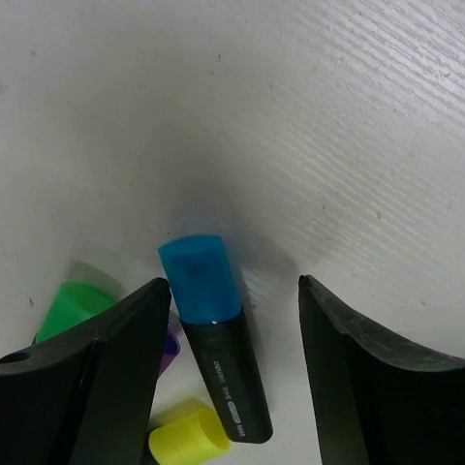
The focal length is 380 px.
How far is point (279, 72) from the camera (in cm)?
12.5
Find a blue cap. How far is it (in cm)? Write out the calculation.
Location: (194, 261)
Edges: (187, 237), (215, 323)
Size in pixels = √((215 − 187)² + (323 − 237)²) = 90 px
Real size ≈ 3.4 cm
Depth = focal length × real size ÷ size in pixels = 380 × 3.4 ÷ 90 = 14.4 cm
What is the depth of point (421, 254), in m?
0.148
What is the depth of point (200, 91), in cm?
12.9
